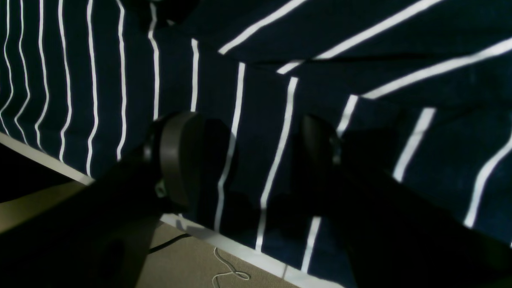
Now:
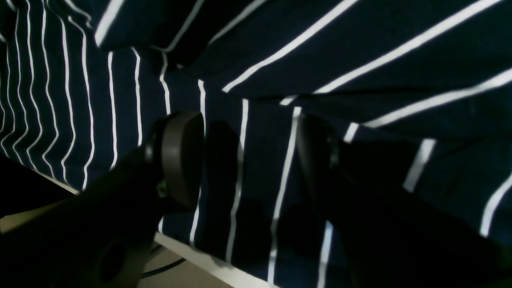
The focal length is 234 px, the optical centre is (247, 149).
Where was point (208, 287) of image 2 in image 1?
[197, 274]
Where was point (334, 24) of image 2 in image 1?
out of view
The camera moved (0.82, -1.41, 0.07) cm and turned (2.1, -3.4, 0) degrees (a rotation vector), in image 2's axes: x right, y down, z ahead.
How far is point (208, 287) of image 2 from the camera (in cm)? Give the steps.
Same point in image 1: (197, 274)
Lens distortion: small
Corrected for the turn = (197, 274) rotated by (-2.1, 3.4, 0) degrees = (210, 284)
Shift in y = 284 - 287 = -3 px, too small to triangulate
Estimated depth ≈ 117.3 cm
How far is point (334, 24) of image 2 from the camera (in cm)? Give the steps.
Same point in image 1: out of view, so can't triangulate
Estimated depth ≈ 8.5 cm
